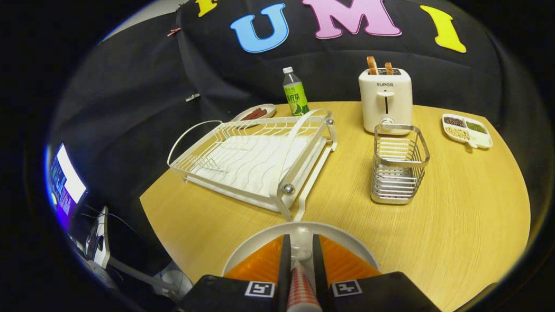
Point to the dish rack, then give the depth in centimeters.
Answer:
[256, 157], 43.2 centimeters

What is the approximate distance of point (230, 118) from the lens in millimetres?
1084

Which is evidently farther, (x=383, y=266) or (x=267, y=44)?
(x=267, y=44)

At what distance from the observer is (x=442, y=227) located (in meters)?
0.13

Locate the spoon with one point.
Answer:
(301, 287)

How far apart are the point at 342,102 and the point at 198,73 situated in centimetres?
89.6

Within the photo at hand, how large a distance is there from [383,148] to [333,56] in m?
0.51

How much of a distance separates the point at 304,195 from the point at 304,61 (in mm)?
654

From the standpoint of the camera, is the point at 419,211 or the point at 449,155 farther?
the point at 449,155

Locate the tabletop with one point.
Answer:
(462, 225)

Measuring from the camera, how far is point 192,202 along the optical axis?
401 millimetres

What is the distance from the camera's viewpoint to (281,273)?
7.7 cm

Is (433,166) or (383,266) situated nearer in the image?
(383,266)

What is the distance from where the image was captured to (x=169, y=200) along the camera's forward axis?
46.0cm

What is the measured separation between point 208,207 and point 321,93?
66.0cm

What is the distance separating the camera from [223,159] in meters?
0.49

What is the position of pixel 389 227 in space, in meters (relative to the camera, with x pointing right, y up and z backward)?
(0.146, -0.108, -0.175)

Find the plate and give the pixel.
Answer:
(256, 243)

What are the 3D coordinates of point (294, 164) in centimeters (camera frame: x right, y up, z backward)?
(2.4, -1.3, -24.2)

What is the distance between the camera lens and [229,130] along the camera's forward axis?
2.001 feet

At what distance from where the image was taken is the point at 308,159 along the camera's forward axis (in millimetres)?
318
